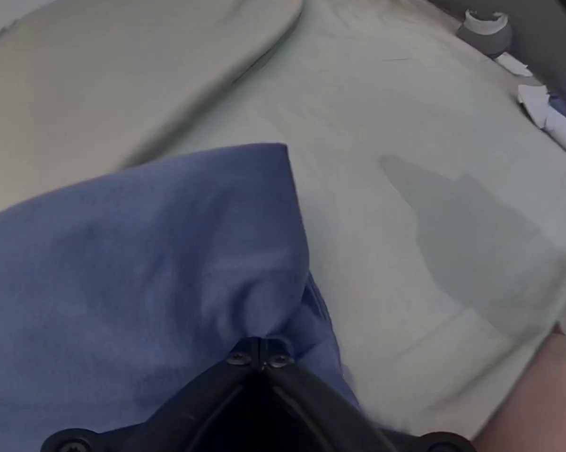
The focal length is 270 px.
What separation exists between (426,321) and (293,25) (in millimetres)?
312

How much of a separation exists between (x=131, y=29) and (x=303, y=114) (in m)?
0.290

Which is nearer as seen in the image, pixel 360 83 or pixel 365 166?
pixel 365 166

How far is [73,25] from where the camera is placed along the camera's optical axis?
29.7 cm

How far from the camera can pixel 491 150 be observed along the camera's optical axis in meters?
0.177

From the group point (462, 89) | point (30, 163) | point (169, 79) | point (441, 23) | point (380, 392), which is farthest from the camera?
point (441, 23)

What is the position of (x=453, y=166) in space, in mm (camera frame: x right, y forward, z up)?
(123, 167, 42)

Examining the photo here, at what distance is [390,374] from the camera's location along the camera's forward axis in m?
0.119

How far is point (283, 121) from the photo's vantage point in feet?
0.544

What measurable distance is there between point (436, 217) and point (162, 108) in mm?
195

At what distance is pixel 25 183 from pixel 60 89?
128 millimetres

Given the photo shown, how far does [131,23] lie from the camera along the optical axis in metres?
0.265

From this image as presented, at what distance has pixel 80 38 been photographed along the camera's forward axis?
0.842 feet

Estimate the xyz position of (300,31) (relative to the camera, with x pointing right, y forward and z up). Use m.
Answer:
(0.023, 0.243, 0.211)

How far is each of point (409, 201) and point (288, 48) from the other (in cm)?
17.7

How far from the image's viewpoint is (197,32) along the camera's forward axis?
0.235 meters

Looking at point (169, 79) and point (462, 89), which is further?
point (462, 89)

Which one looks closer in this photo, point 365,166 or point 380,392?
point 380,392

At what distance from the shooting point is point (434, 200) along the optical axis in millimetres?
162

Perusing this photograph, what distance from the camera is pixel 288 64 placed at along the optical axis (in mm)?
202

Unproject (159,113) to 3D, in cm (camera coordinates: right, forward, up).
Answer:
(-8.1, 15.7, 7.6)

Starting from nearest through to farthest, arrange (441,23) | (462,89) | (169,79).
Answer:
(169,79) → (462,89) → (441,23)

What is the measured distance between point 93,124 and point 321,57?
7.87 inches
